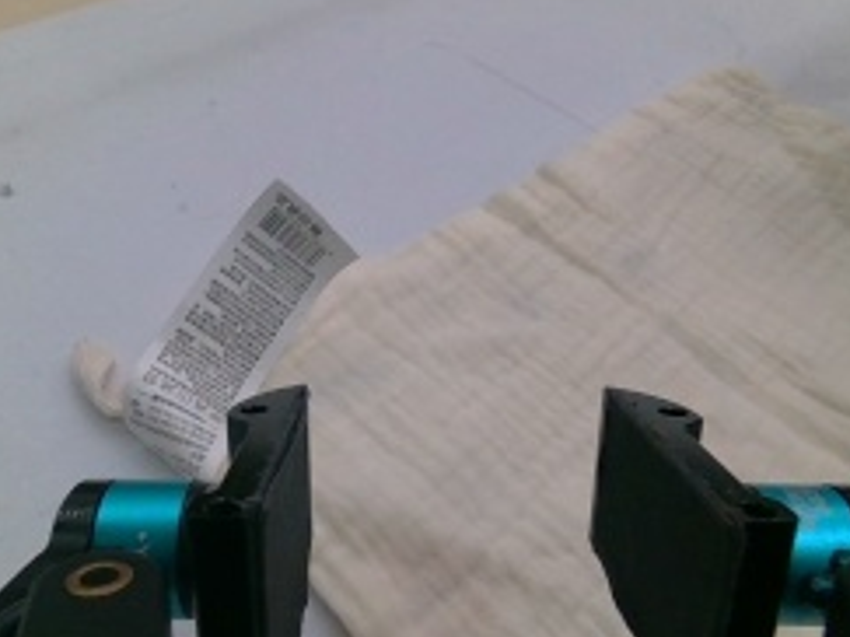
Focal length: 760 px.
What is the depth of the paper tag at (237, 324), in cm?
20.4
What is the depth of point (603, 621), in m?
0.179
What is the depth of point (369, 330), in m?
0.227
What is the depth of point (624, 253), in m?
0.258
